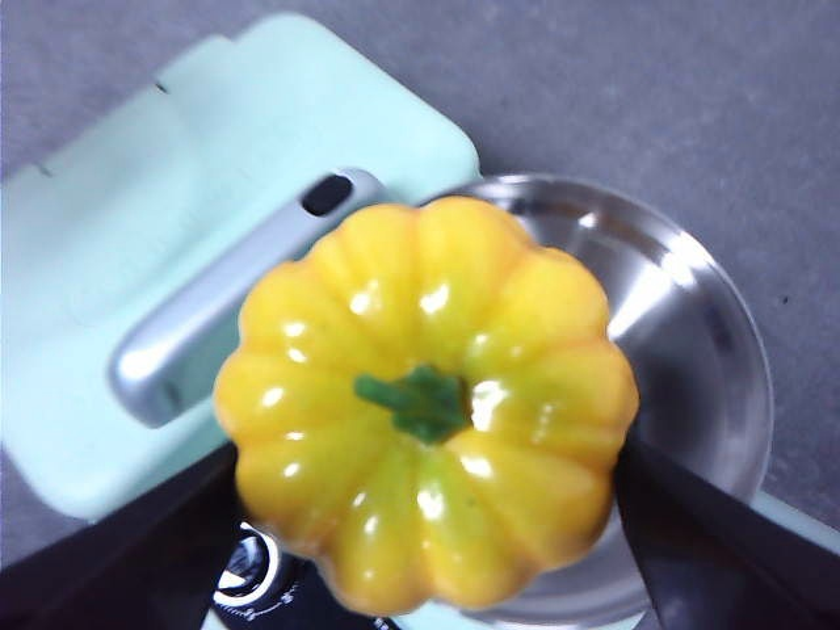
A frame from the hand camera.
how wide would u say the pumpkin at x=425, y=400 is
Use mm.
71
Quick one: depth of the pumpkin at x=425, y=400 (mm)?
100
